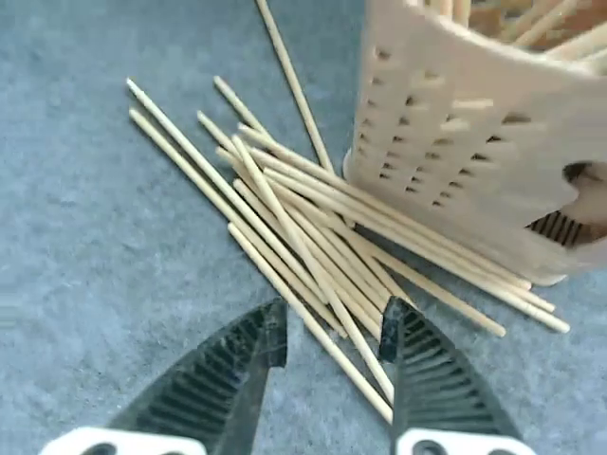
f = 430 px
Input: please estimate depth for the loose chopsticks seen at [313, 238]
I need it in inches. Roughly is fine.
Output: 10 inches
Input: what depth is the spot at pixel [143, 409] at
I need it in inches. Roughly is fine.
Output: 3 inches
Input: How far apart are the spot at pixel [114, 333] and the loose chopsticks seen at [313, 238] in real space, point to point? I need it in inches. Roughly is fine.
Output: 5 inches
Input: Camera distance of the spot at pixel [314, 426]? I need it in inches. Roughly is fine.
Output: 9 inches
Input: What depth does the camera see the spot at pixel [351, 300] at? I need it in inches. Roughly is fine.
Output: 9 inches
